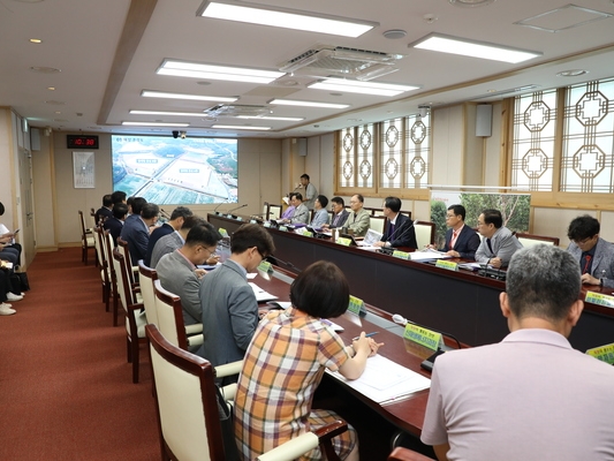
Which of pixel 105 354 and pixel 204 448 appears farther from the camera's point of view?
pixel 105 354

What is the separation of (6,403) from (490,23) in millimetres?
4106

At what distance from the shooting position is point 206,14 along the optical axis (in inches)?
116

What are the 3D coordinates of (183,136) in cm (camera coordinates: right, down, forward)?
(-278, -212, 1007)

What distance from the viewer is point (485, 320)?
295cm

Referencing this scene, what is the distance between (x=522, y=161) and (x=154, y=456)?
559 centimetres

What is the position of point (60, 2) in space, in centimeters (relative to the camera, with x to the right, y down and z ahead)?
(-148, -136, 267)

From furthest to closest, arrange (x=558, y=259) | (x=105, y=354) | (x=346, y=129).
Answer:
1. (x=346, y=129)
2. (x=105, y=354)
3. (x=558, y=259)

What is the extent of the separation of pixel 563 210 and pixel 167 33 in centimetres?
480

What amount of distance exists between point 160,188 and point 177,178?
478 millimetres

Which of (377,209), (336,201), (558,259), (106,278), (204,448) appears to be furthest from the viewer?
(377,209)

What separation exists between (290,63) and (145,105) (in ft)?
10.9

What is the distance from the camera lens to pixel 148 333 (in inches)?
54.6

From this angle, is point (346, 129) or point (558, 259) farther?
point (346, 129)

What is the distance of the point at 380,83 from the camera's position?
512cm

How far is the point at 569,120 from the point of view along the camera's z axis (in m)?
5.35

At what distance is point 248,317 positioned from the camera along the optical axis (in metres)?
1.85

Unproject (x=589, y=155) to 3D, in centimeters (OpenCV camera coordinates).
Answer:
(325, -87, 516)

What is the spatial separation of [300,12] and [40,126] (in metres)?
8.05

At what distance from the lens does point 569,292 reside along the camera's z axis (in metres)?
1.03

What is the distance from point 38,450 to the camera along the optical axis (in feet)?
7.65

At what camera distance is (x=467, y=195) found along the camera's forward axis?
20.0 ft

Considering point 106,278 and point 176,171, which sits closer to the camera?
point 106,278
